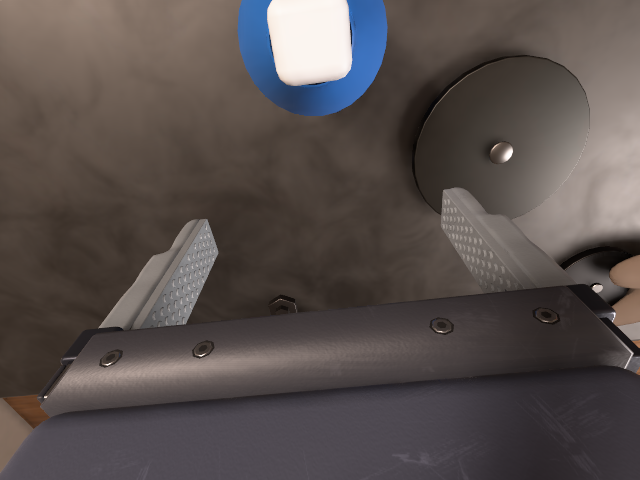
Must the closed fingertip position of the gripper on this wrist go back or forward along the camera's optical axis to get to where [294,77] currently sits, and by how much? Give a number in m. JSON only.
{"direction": "back", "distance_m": 0.043}

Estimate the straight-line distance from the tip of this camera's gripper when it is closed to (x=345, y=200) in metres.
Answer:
0.151

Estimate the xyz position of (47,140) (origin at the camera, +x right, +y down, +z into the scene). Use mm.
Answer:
(-227, -83, 281)

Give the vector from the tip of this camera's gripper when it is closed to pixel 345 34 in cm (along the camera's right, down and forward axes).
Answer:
(0.6, -6.1, -4.9)

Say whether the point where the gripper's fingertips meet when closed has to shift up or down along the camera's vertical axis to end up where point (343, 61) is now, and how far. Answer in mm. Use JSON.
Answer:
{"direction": "up", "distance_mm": 54}

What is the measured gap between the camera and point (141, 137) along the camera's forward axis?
11.04 inches

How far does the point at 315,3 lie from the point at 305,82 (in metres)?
0.024

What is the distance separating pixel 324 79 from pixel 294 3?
25 mm

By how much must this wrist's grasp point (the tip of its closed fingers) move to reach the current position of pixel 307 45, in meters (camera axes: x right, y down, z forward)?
(-0.007, -0.058, -0.049)

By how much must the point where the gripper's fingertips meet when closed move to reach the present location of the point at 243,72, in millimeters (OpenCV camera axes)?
(-60, -118, 92)

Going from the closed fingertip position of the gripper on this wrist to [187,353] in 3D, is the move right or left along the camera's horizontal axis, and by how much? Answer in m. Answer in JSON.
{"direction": "left", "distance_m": 0.031}

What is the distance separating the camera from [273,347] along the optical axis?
7.0 cm

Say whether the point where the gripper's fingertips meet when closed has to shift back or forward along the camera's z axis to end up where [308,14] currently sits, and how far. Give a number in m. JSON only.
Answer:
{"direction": "back", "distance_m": 0.053}

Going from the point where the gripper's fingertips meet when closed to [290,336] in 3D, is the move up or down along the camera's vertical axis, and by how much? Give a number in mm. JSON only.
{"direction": "down", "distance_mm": 29}

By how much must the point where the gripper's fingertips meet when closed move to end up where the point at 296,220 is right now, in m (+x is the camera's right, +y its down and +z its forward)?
(-0.025, -0.010, 0.158)

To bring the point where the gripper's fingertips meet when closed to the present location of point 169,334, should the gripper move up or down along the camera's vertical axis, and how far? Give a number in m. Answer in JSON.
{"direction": "down", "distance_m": 0.030}

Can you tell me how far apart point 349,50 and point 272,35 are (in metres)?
0.027

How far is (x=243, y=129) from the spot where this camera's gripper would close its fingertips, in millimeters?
155

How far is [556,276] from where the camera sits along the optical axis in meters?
0.095

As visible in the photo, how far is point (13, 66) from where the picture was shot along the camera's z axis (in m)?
0.253
